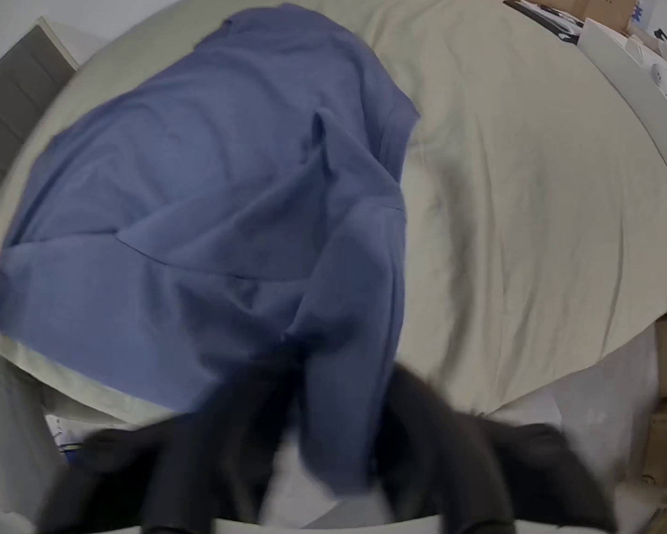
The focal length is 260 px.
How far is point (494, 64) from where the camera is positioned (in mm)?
188

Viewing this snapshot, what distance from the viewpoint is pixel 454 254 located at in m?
0.142

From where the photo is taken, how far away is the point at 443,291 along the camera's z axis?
13.8 centimetres

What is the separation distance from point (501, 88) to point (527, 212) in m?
0.136

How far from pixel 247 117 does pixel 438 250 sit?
0.538 ft

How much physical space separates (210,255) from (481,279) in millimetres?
156

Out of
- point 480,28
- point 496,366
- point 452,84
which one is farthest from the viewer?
point 480,28

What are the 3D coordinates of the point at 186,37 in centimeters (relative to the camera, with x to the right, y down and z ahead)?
(-26.2, -40.3, 29.8)

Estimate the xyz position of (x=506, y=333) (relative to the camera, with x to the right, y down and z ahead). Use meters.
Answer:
(0.097, 0.040, 0.127)

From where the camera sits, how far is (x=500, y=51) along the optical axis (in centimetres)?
19.5

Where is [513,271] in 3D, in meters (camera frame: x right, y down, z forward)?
(0.107, 0.006, 0.135)

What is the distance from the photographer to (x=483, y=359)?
125 millimetres

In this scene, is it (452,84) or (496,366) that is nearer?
(496,366)

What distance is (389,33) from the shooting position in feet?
0.705

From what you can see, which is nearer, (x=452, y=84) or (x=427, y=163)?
(x=427, y=163)

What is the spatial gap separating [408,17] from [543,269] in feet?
1.093

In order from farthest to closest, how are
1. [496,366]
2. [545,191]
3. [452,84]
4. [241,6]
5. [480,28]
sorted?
[241,6]
[480,28]
[452,84]
[545,191]
[496,366]

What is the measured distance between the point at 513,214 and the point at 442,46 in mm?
209

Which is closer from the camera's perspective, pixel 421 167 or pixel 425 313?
pixel 425 313

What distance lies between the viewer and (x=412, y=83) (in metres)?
0.185

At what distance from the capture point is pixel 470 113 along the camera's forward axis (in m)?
0.169

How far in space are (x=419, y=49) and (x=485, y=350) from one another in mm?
277

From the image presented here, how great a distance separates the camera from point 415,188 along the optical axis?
0.513 ft
